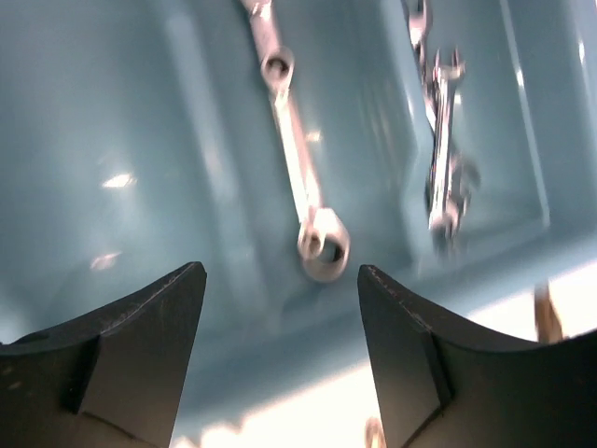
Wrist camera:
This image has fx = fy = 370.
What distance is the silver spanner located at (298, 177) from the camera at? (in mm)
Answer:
257 mm
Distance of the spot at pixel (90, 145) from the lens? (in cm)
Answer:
21.7 cm
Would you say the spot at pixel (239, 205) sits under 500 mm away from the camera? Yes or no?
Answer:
yes
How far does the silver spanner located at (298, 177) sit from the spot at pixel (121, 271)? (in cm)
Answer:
13.1 cm
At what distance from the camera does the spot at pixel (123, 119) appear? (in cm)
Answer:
22.0 cm
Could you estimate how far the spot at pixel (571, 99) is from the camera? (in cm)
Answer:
24.2 cm
